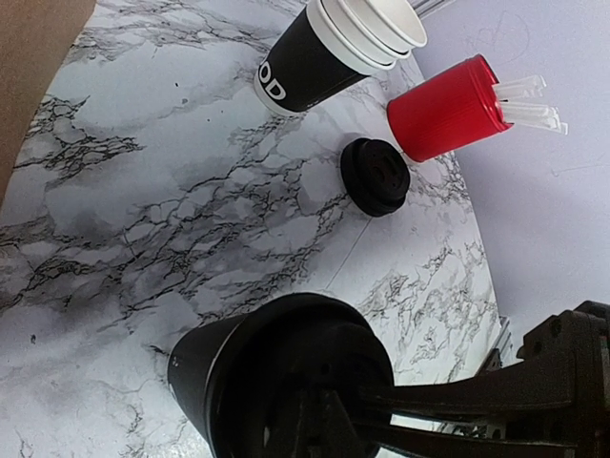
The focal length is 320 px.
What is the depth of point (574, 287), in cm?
49.3
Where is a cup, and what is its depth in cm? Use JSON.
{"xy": [452, 112], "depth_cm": 35.8}
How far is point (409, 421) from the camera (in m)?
0.315
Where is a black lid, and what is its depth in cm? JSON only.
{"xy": [376, 176], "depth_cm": 32.1}
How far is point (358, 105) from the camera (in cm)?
38.4
